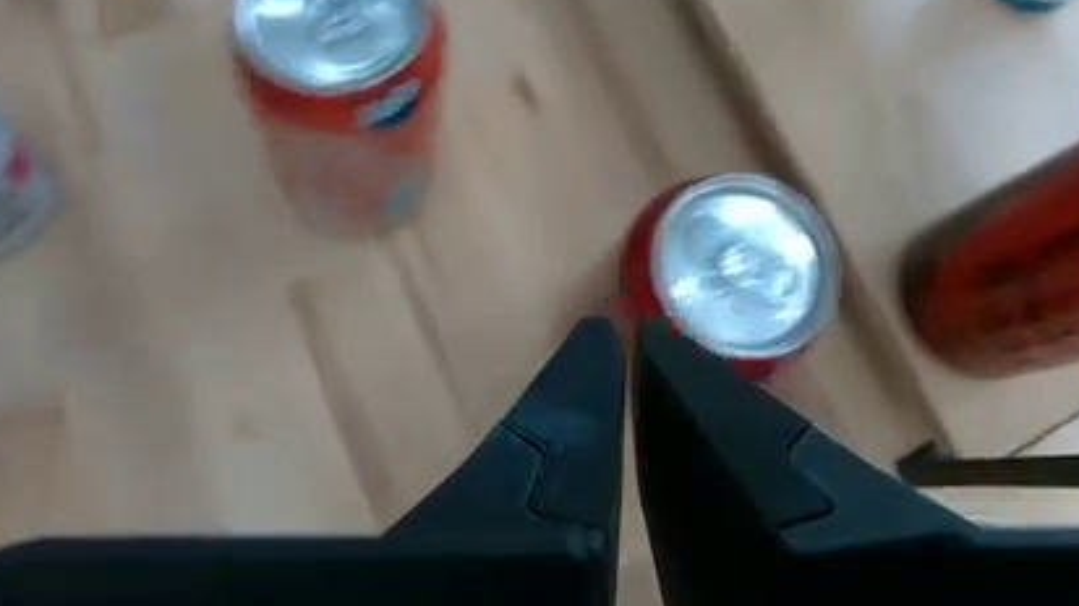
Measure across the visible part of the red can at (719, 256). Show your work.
Real span ≈ 6.3 cm
Opposite edges: (640, 217), (837, 315)
Apparent span = √((837 - 640)² + (315 - 217)²) = 220 px
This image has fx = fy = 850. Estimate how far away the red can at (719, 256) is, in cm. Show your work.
Depth = focal length × real span / apparent span = 850 × 6.3 / 220 = 24.3 cm
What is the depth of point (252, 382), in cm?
32.6
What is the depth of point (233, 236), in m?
0.343
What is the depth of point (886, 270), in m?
0.336
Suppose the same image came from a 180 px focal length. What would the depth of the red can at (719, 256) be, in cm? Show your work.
Depth = focal length × real span / apparent span = 180 × 6.3 / 220 = 5.2 cm
